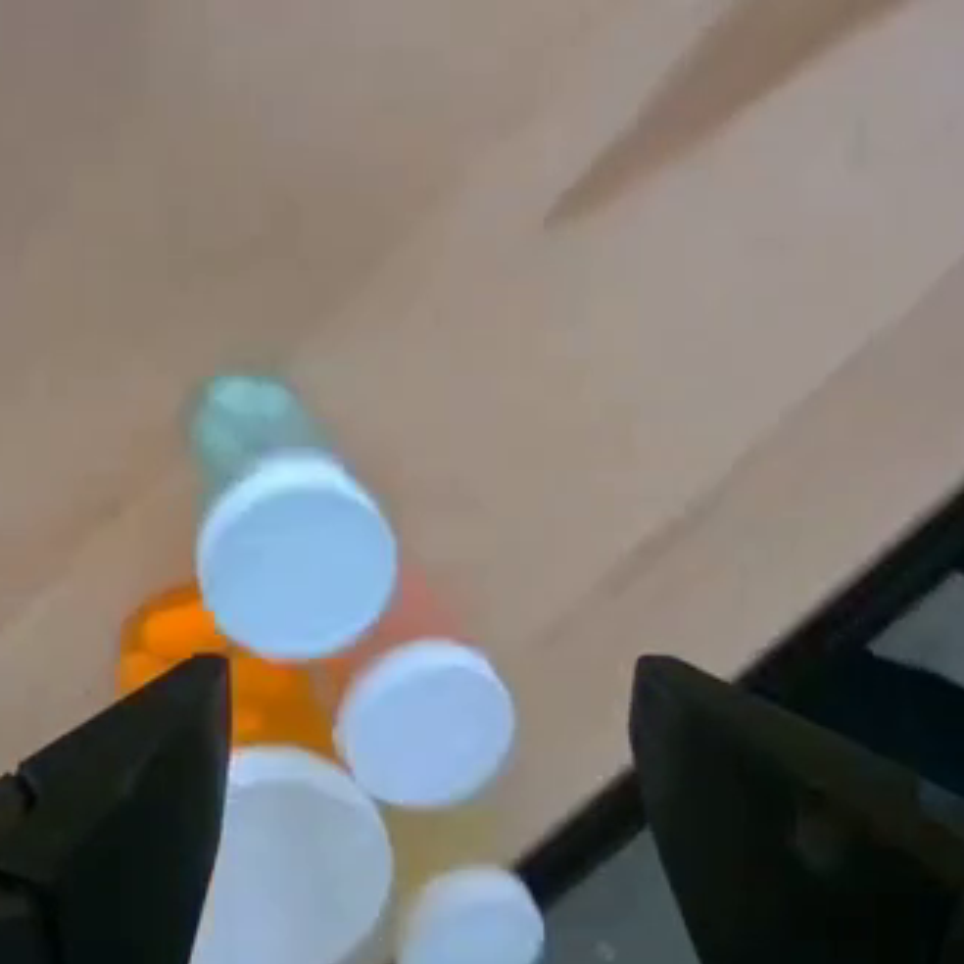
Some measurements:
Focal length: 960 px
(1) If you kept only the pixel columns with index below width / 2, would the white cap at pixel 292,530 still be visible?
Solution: Yes.
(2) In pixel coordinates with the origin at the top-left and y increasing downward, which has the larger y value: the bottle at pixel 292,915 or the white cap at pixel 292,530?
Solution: The bottle.
